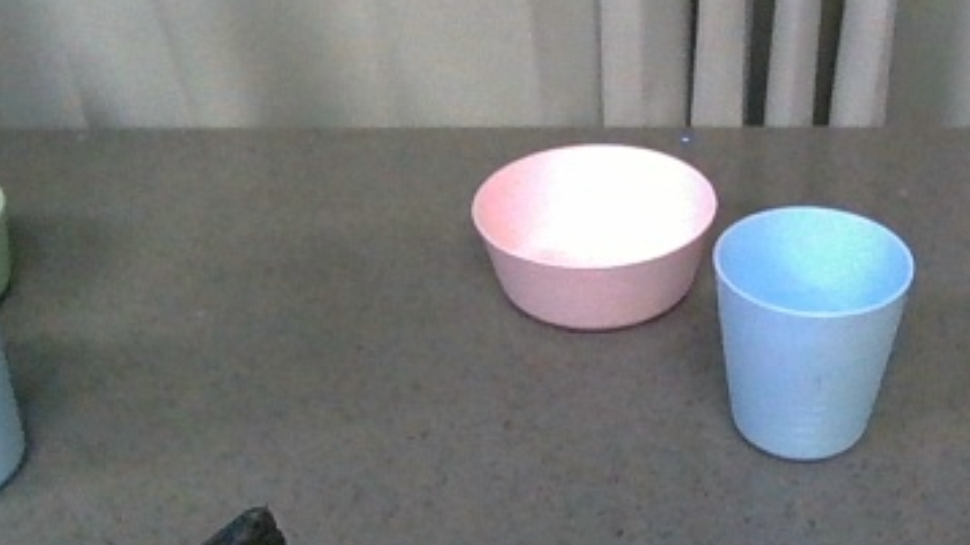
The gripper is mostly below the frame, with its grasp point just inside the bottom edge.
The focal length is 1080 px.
- How far are the gripper fingertips from the cup at (x=814, y=280)? In mm, please. Roughly is fine. Tell me briefly.
- 366 millimetres in a straight line.
